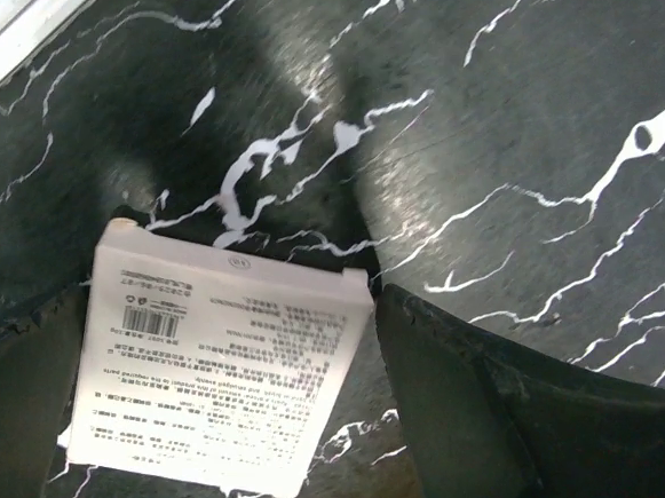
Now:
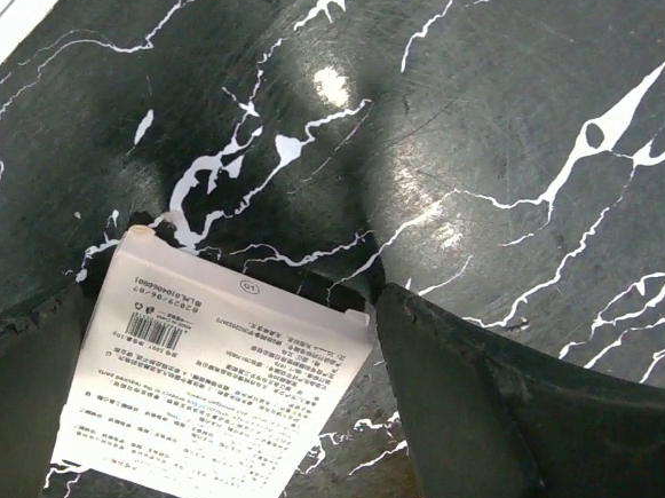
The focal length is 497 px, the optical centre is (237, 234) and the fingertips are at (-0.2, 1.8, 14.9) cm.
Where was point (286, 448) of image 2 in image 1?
[306, 419]
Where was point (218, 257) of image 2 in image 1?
[264, 243]
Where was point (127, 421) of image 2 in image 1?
[142, 417]
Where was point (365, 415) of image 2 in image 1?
[393, 405]
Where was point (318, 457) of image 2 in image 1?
[344, 446]
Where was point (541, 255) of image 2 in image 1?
[580, 253]
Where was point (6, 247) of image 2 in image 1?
[46, 225]
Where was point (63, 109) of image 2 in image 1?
[120, 84]
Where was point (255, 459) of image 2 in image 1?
[277, 435]
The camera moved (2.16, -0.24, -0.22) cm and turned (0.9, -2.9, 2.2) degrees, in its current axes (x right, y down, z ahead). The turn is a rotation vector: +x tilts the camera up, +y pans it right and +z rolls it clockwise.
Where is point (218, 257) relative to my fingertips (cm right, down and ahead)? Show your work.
In image 1: (264, 243)
Lens distortion: small
With the camera's turn undone = (264, 243) rotated by (-0.9, 2.9, -2.2) degrees = (290, 249)
Shift in x = 290 - 218 = 72 px
Pixels from centre = 290 - 237 = 53 px
Depth = (focal length × move right - pixels from centre × move ahead) / shift = (497 × 2.16 - 53 × (-0.22)) / 72 = (1073.52 - (-11.66)) / 72 = 1085.18 / 72 = 15.1 cm
Right of the camera = (x - centre x) × depth / focal length = (218 - 237) × 15.1 / 497 = -0.6 cm
Down from the camera = (y - centre y) × depth / focal length = (257 - 234) × 15.1 / 497 = 0.7 cm
From the fingertips = (right, down, depth) - fingertips = (-0.6, 0.7, 15.1) - (-0.2, 1.8, 14.9) = (-0.4, -1.1, 0.2) cm
If I closed now, would that point be between the fingertips? maybe
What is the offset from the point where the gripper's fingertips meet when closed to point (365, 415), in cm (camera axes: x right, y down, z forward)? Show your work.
In image 1: (393, 405)
Lens distortion: small
With the camera's turn undone = (393, 405) rotated by (-0.9, 2.9, -2.2) degrees = (429, 410)
Shift in x = 429 - 365 = 64 px
Pixels from centre = 429 - 237 = 192 px
Depth = (focal length × move right - pixels from centre × move ahead) / shift = (497 × 2.16 - 192 × (-0.22)) / 64 = (1073.52 - (-42.24)) / 64 = 1115.76 / 64 = 17.4 cm
Right of the camera = (x - centre x) × depth / focal length = (365 - 237) × 17.4 / 497 = 4.5 cm
Down from the camera = (y - centre y) × depth / focal length = (415 - 234) × 17.4 / 497 = 6.3 cm
From the fingertips = (right, down, depth) - fingertips = (4.5, 6.3, 17.4) - (-0.2, 1.8, 14.9) = (4.7, 4.5, 2.5) cm
If I closed now, would that point be between the fingertips? no
